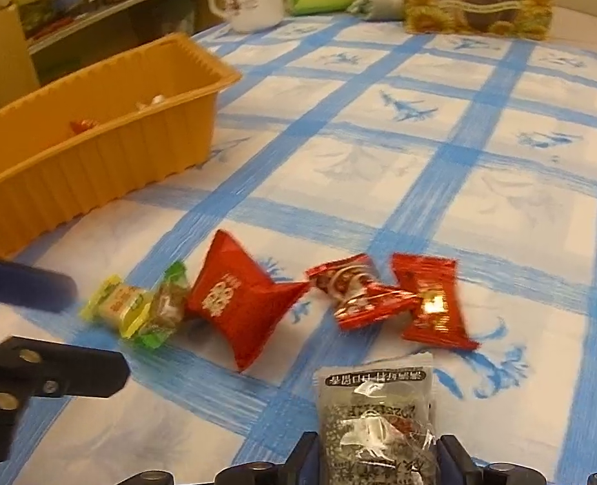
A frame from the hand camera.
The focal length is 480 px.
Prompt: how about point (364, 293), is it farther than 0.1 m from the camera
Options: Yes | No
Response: Yes

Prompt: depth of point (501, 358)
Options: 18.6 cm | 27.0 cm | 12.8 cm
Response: 18.6 cm

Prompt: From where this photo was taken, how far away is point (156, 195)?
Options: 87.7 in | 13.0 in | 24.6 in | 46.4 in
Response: 13.0 in

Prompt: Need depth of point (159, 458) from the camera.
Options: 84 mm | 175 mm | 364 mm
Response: 175 mm

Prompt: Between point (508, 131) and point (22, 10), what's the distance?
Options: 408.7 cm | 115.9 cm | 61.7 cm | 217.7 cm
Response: 115.9 cm

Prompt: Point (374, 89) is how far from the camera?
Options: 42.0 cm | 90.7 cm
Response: 42.0 cm

